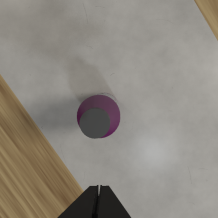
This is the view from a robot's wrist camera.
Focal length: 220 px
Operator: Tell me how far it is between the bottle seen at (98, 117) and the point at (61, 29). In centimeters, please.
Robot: roughly 20.9 cm
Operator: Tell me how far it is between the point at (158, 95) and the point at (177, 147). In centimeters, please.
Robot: roughly 9.8 cm
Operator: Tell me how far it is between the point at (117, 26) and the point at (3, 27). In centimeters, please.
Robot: roughly 18.4 cm
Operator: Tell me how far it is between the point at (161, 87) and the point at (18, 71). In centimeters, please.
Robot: roughly 23.8 cm
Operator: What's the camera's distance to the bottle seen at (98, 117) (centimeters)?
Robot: roughly 21.4 cm
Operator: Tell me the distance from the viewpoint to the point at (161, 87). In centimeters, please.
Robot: roughly 36.2 cm
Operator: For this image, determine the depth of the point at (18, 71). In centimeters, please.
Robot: roughly 36.7 cm
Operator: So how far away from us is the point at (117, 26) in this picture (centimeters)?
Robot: roughly 35.4 cm
